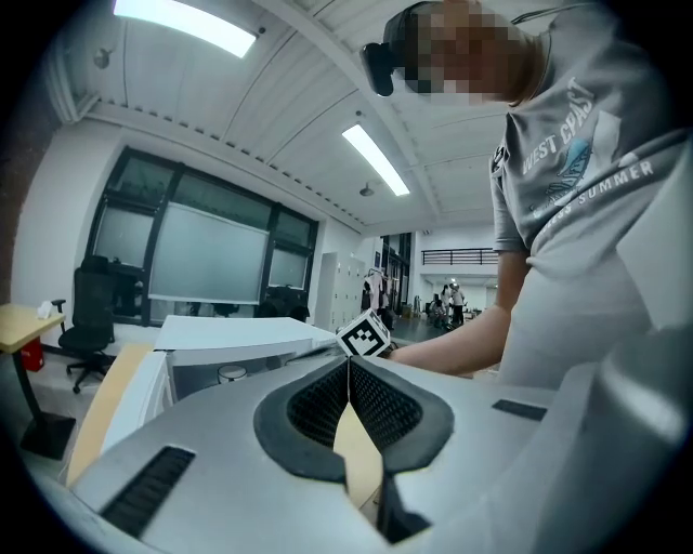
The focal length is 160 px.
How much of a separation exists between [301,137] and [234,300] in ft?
8.391

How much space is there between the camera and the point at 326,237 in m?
3.267

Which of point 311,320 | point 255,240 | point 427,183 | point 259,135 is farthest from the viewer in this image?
point 311,320

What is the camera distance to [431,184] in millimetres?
2213

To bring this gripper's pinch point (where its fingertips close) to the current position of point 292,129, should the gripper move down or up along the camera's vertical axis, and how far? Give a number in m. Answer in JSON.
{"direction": "up", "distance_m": 1.776}

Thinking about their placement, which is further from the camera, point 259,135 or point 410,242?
point 410,242

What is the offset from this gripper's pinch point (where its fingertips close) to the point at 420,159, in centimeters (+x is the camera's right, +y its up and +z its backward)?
(94.3, 157.1, -165.8)

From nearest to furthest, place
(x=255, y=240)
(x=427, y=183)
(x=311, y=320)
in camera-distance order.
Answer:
1. (x=427, y=183)
2. (x=255, y=240)
3. (x=311, y=320)

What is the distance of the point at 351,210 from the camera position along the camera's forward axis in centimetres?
349.9

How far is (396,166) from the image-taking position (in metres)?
1.962

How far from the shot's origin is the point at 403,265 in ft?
16.924

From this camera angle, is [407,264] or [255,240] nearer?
[255,240]

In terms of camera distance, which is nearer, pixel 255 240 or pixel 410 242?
pixel 255 240

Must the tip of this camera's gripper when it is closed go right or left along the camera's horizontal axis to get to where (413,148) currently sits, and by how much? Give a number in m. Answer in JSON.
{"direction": "right", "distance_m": 0.754}

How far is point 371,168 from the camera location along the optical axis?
2117mm

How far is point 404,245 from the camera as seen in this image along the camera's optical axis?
508.8 cm

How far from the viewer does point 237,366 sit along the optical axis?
38.9 centimetres

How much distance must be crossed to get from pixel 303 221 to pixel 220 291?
2068 mm

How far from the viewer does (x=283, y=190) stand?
2.450 meters

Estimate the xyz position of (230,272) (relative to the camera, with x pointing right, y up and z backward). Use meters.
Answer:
(-1.858, 0.055, -2.265)

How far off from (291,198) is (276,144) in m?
0.984

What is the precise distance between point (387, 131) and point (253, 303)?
3.143 meters

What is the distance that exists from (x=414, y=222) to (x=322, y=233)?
2004mm

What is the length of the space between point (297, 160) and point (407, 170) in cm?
155.8

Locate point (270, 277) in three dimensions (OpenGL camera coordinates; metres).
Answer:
(-1.367, -0.034, -2.727)

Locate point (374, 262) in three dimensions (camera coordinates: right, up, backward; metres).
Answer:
(0.762, 0.383, -4.664)

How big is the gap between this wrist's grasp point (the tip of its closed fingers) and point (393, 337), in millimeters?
3683
